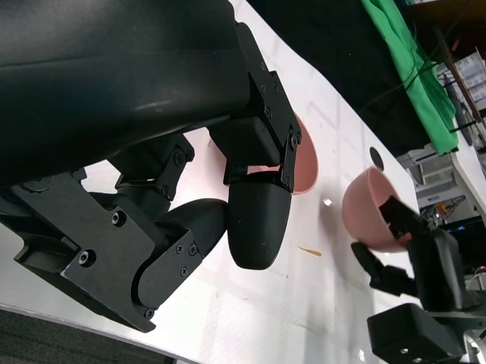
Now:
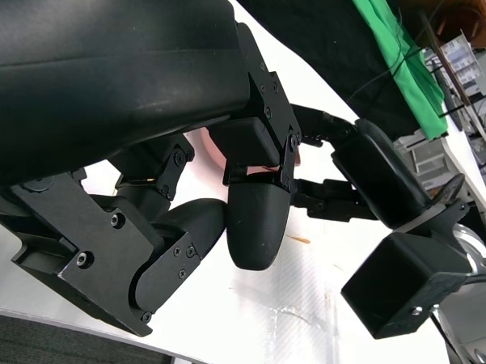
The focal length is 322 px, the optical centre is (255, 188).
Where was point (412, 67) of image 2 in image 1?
[425, 82]
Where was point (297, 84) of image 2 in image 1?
[313, 97]
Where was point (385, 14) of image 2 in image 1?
[400, 28]
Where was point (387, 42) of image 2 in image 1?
[401, 56]
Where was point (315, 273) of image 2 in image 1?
[326, 286]
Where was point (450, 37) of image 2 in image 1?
[465, 54]
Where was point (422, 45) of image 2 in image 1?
[437, 61]
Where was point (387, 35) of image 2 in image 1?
[402, 50]
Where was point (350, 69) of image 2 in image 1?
[363, 82]
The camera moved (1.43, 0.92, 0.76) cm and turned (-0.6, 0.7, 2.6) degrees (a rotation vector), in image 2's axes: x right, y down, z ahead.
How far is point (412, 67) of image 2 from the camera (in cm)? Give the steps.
Match in image 1: (425, 82)
Lens distortion: small
Without the rotation = (425, 82) rotated by (0.6, -0.7, -2.6) degrees = (416, 71)
Shift in x = 416 − 412 = 4 px, too small to triangulate
Depth by eye ≈ 96.1 cm
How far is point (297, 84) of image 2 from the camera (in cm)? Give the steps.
Match in image 1: (313, 97)
Lens distortion: small
Without the rotation = (313, 97) rotated by (0.6, -0.7, -2.6) degrees = (305, 91)
Shift in x = 305 − 297 = 8 px, too small to triangulate
Depth by eye ≈ 56.9 cm
